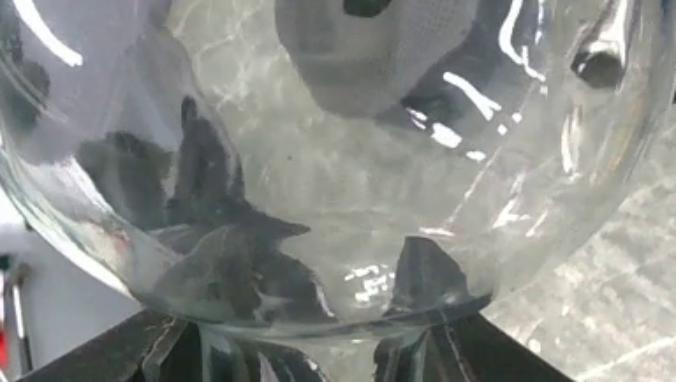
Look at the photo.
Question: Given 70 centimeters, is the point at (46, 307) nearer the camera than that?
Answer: No.

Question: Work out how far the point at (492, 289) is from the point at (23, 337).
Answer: 97.2 centimeters.

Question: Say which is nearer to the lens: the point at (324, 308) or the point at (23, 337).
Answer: The point at (324, 308).

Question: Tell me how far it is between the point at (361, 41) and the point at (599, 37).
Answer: 2.8 centimeters.

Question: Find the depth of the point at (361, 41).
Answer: 7.4 centimeters.

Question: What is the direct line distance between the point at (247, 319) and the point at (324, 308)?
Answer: 0.9 centimeters.

